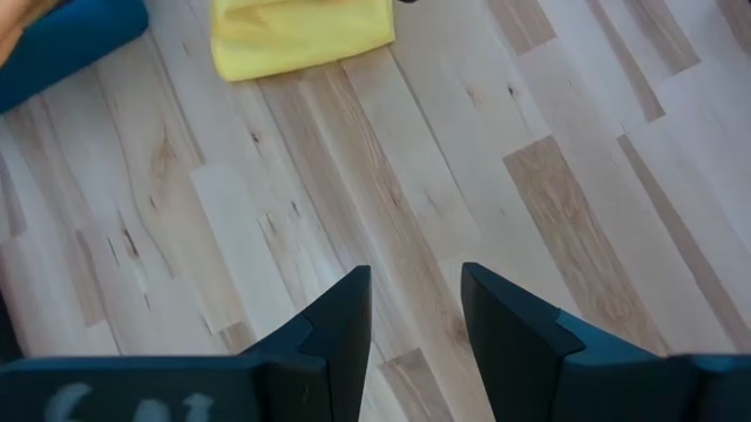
left or right of the gripper, the yellow towel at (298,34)?
Left

up or down in the picture so the gripper points at the yellow towel
Up

how far in front of the tool tip is the yellow towel, along the approach
No need to be exact. Write numbers in words.
Two hundred sixty-eight millimetres

